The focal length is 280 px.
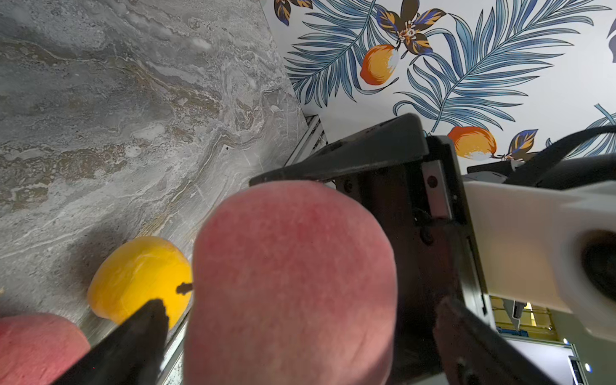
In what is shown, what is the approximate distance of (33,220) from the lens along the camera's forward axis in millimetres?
225

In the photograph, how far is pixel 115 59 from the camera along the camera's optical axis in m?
0.278

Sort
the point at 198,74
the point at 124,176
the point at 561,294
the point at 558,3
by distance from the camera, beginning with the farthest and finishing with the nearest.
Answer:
the point at 558,3
the point at 198,74
the point at 124,176
the point at 561,294

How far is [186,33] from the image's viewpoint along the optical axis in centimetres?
35.6

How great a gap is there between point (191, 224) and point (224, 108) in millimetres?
167

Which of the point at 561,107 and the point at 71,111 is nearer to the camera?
the point at 71,111

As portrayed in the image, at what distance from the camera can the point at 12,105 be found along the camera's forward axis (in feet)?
0.694

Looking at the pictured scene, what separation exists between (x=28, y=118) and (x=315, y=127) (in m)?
0.517

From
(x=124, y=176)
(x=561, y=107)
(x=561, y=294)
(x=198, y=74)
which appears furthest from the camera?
(x=561, y=107)

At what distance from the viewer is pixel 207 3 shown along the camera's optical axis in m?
0.390

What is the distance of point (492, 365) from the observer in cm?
7.9

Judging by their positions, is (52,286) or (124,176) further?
(124,176)

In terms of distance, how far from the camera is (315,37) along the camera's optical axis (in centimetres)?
58.1

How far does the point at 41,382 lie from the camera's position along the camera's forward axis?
0.591 feet

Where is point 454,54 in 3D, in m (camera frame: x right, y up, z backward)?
(0.279, 0.247, -0.514)

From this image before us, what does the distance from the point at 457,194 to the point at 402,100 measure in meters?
0.516

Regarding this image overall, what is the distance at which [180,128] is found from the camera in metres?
0.344

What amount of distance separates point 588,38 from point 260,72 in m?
0.545

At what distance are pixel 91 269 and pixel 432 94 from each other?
0.607 metres

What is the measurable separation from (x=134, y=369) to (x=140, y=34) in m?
0.336

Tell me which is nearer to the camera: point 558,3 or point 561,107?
point 558,3

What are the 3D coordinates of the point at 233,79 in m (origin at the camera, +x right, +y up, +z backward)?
(-0.119, 0.171, -0.432)

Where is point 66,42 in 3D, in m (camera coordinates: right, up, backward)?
(-0.220, 0.128, -0.240)
